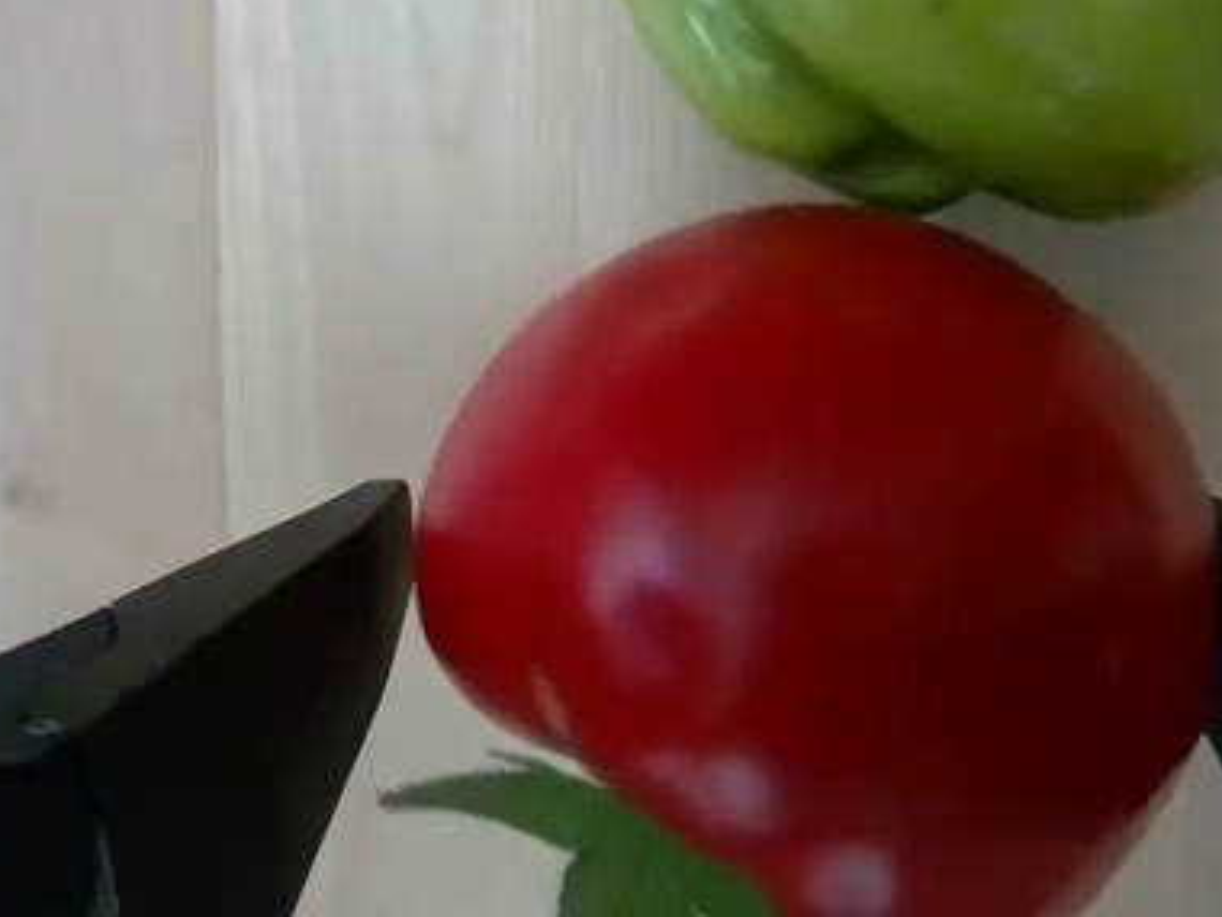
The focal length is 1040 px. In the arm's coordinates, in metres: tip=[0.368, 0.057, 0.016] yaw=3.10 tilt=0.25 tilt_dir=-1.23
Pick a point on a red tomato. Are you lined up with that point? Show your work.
Red tomato: at (818, 561)
Going straight down, the gripper lands at: (790, 530)
Gap right in the picture ≈ 0.002 m
Gap up in the picture ≈ 0.009 m (measured parallel to the ground, though from here the point appears below the landing spot)
Picture right, in the arm's axes = (cos(yaw), sin(yaw)) = (cos(3.10), sin(3.10)) = (-0.999, 0.042)
Picture up, in the arm's axes = (-sin(yaw), cos(yaw)) = (-0.042, -0.999)
Move = gap right × picture right + gap up × picture up = 0.002 × (-0.999, 0.042) + 0.009 × (-0.042, -0.999) = (-0.002, -0.009) m
Goal = tip + move = (0.368, 0.057) + (-0.002, -0.009) = (0.366, 0.048) m
Length of the move = √((-0.002)² + (-0.009)²) = 0.009 m
Lined up (within 0.02 m)? 0.009 < 0.02, so yes
